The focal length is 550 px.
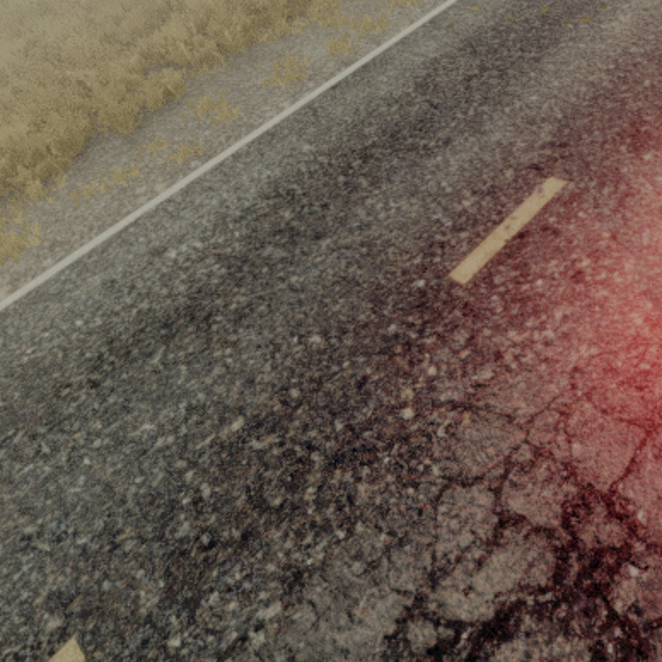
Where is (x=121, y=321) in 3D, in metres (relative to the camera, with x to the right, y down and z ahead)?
(-1.83, -0.09, 5.19)

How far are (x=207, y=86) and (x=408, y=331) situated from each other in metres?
5.92

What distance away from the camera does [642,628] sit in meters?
2.70

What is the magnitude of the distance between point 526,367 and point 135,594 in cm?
290

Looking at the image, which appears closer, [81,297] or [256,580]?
[256,580]

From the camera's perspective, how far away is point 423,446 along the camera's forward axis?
11.8 ft

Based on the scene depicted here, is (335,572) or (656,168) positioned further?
(656,168)

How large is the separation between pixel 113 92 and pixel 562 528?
744 cm

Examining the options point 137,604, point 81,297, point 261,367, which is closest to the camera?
point 137,604

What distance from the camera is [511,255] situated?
173 inches

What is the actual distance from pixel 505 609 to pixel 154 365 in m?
3.23

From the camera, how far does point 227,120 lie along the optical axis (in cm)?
748

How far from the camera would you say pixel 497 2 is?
7337 mm

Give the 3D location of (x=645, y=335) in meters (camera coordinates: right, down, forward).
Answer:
(2.25, 0.03, 3.63)

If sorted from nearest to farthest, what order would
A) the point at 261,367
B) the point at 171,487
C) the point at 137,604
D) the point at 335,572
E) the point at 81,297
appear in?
the point at 335,572 → the point at 137,604 → the point at 171,487 → the point at 261,367 → the point at 81,297

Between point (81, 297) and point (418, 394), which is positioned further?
point (81, 297)

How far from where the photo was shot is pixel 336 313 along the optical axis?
14.8 ft

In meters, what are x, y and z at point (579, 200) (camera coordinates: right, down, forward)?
(2.20, -1.16, 4.56)

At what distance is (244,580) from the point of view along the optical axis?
134 inches

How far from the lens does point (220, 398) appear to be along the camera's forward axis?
14.1 ft

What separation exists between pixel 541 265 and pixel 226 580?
3.20 meters

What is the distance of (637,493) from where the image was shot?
3065 millimetres

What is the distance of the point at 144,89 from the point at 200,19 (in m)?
2.81
